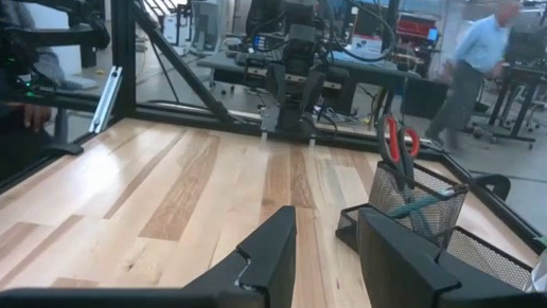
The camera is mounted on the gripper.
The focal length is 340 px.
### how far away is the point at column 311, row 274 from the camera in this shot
Around 37.3 cm

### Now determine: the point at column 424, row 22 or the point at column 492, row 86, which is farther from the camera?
The point at column 492, row 86

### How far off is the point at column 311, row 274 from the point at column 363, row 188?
Around 25.9 cm

